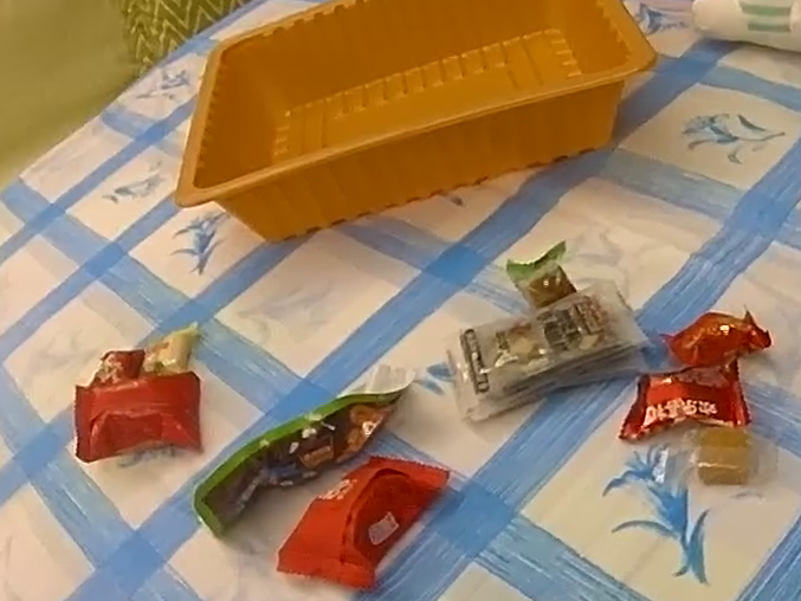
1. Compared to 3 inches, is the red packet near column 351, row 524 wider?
nope
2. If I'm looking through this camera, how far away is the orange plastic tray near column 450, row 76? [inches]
23.2 inches
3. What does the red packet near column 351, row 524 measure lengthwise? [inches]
2.3 inches
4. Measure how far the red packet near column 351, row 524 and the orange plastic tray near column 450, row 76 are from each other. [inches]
15.0 inches
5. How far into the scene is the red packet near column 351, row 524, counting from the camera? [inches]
13.4 inches
